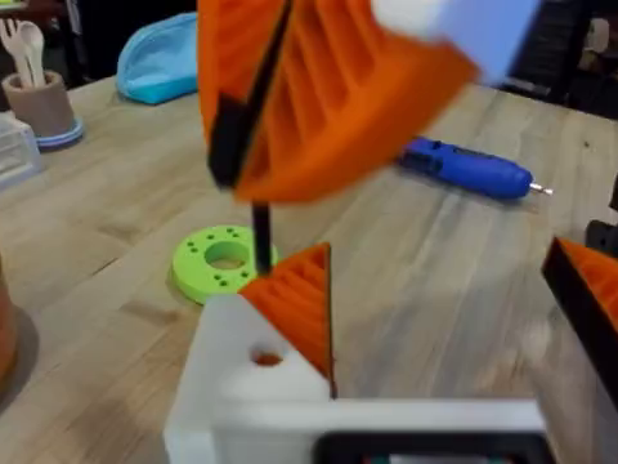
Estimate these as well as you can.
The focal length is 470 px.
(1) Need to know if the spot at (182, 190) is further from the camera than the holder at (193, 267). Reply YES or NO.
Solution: YES
